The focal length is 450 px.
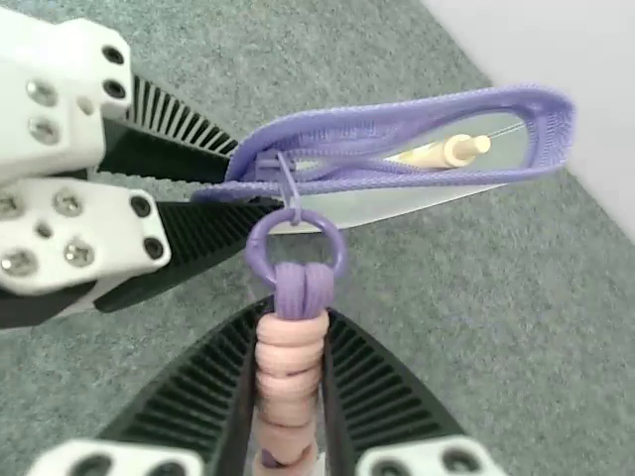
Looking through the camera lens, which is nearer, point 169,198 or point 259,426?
point 259,426

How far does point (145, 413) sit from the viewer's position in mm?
82

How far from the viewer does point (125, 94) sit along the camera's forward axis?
0.398 ft

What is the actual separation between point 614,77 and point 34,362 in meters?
0.493

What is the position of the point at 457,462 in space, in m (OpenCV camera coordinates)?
(0.022, 0.037, 0.075)

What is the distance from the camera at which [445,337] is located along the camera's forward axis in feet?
1.218

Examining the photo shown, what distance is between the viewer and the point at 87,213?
0.102m

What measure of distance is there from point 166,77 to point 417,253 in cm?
23.9

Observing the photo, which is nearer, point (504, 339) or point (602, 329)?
point (504, 339)

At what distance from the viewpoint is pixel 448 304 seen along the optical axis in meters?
0.380

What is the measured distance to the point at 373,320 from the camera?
1.142 ft

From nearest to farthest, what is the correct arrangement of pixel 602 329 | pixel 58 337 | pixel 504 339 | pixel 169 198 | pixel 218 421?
pixel 218 421 → pixel 58 337 → pixel 169 198 → pixel 504 339 → pixel 602 329

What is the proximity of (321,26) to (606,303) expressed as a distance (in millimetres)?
390

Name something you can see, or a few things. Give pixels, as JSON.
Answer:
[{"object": "ring", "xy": [296, 243]}]

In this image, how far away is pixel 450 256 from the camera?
15.47 inches

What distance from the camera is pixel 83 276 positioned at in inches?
3.83

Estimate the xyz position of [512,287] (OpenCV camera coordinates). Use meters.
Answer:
(0.169, 0.045, 0.413)

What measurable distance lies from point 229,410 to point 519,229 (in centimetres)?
40.3
